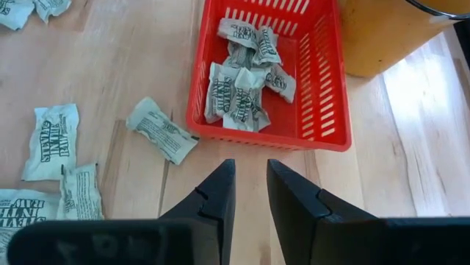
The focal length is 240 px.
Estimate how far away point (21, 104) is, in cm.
18.2
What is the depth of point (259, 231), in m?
0.186
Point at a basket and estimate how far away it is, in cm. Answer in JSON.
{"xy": [294, 73], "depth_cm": 24.0}
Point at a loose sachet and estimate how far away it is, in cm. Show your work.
Position in the image: (162, 129)
Edges: (134, 108), (187, 154)
Size in the image = √((187 − 134)² + (154 − 108)²) = 70 px
Actual size ≈ 5.8 cm
Distance = focal length × actual size ÷ size in the image = 240 × 5.8 ÷ 70 = 19.9 cm
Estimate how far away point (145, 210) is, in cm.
17.5
